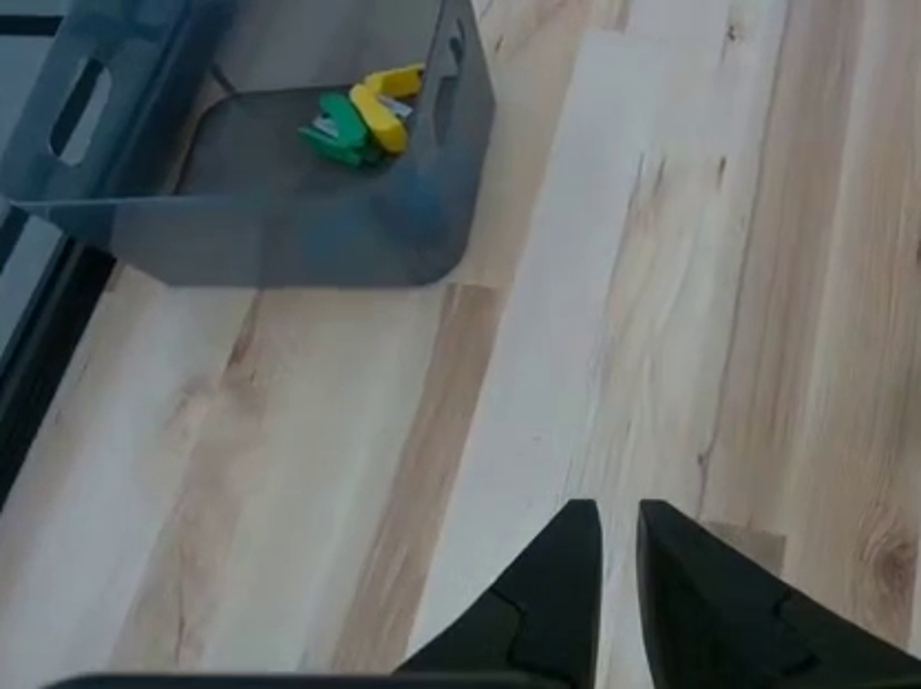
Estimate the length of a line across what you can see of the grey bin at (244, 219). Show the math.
Actual size ≈ 21.0 cm
Edge pixels: (9, 143), (487, 143)
Size in pixels = 487 − 9 = 478 px
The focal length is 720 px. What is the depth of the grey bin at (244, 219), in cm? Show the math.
Depth = focal length × actual size / size in pixels = 720 × 21.0 / 478 = 31.6 cm
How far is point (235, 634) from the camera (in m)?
0.294
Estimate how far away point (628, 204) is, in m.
0.322
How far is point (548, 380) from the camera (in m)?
0.301
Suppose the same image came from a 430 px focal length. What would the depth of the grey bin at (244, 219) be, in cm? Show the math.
Depth = focal length × actual size / size in pixels = 430 × 21.0 / 478 = 18.9 cm
